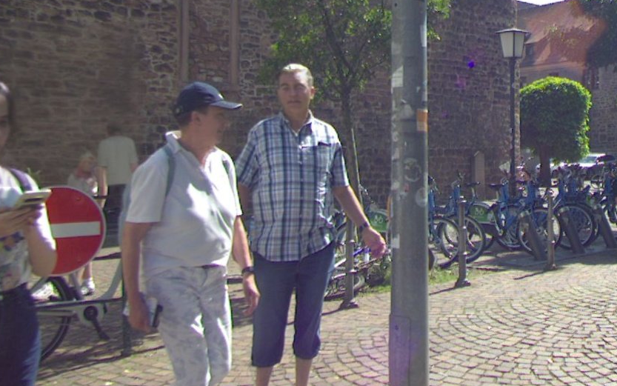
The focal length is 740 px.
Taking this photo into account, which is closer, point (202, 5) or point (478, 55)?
point (202, 5)

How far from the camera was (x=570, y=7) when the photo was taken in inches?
552

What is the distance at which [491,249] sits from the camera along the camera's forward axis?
1068 centimetres

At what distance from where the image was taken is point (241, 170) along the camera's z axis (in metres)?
3.37

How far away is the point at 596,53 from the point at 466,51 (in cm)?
837

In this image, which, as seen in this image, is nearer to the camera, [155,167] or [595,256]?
[155,167]

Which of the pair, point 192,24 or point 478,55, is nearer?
point 192,24

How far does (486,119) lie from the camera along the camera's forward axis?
2141 centimetres

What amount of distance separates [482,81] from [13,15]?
12836mm

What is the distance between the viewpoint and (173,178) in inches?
122

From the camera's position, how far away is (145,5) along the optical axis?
582 inches

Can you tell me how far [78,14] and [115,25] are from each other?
686 mm

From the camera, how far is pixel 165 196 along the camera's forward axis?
3138mm

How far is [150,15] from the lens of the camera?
1485cm

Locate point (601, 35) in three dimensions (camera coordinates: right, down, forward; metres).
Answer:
(5.30, -2.74, 12.60)

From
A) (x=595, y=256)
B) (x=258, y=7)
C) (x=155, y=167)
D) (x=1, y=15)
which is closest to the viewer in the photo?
(x=155, y=167)

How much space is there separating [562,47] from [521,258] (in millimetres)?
6257

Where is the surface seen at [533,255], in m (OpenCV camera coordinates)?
(2.90, 0.78, 9.20)

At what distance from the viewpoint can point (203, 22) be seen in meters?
15.5

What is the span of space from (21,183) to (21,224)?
0.94 feet

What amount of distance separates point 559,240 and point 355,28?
12.6 ft

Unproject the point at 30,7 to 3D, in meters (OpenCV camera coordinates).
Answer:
(-4.77, -3.14, 13.55)

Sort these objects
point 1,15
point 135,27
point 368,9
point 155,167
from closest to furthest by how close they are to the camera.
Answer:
point 155,167, point 368,9, point 1,15, point 135,27
